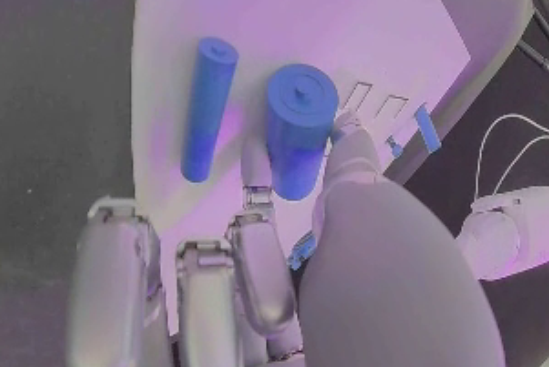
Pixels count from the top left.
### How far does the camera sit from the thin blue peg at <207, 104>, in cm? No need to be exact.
8 centimeters

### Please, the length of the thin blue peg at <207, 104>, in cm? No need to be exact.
5 centimeters

